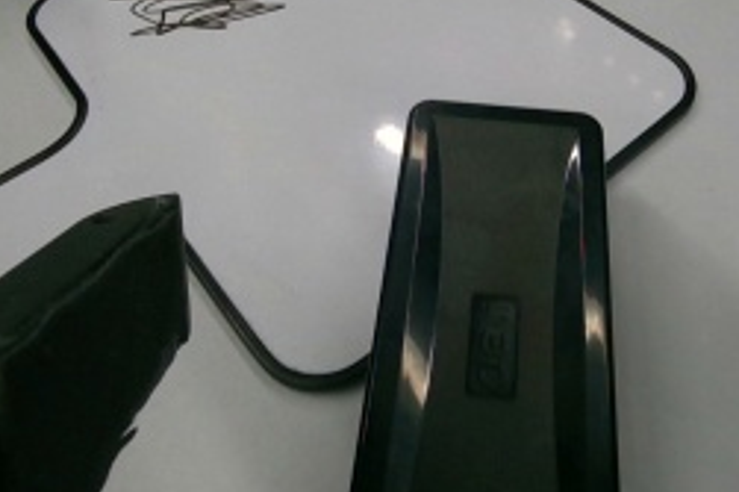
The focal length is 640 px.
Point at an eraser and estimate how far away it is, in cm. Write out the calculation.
Position in the image: (490, 313)
Opposite edges: (378, 312), (607, 312)
Size in pixels = 607 − 378 = 229 px
True size ≈ 4.8 cm
Distance = focal length × true size / size in pixels = 640 × 4.8 / 229 = 13.4 cm
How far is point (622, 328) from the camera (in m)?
0.160
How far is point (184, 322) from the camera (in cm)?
8.6
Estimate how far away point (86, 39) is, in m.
0.236
